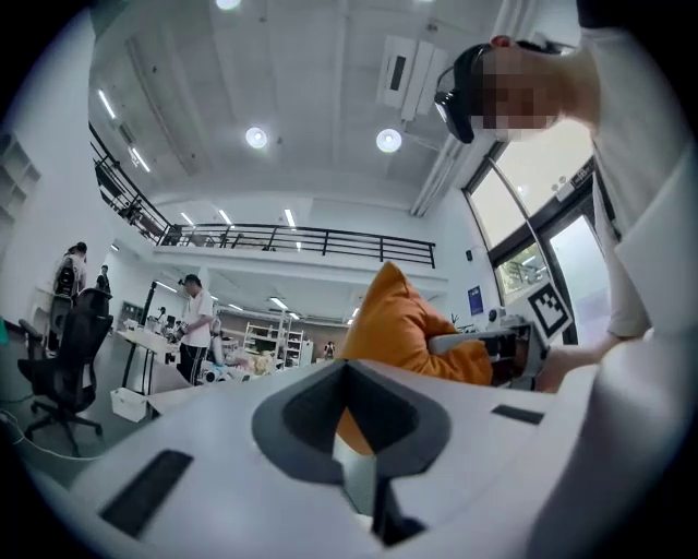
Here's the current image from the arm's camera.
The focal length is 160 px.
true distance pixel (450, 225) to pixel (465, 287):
146 centimetres
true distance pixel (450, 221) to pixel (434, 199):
109 centimetres
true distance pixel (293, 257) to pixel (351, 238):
142 centimetres
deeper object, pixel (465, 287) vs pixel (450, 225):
pixel (450, 225)
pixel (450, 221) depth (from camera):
322 centimetres
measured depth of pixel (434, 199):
389 centimetres
